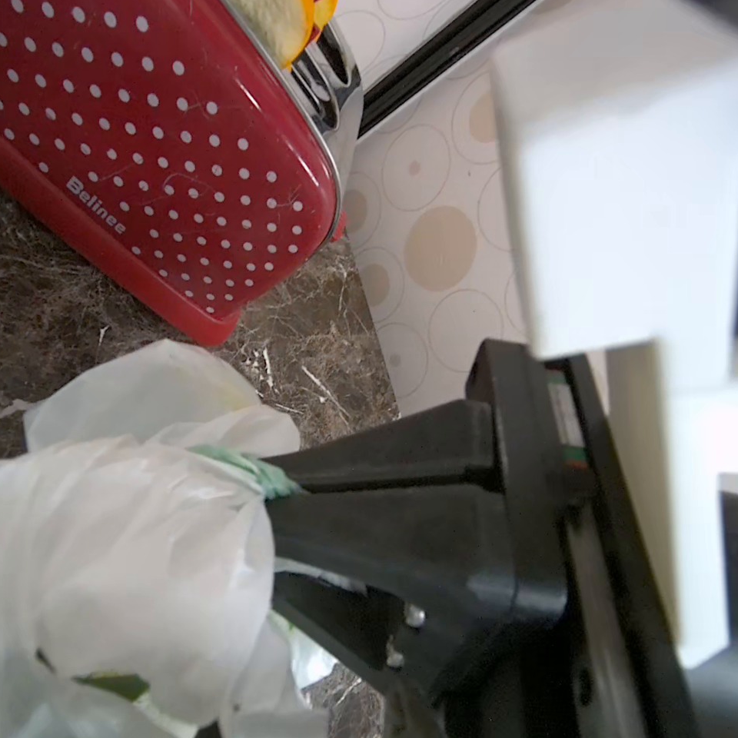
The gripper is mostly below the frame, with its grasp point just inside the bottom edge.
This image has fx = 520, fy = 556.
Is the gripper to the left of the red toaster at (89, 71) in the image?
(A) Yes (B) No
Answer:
(B)
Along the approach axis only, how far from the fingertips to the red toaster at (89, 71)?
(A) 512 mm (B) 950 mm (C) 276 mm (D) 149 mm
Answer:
(C)
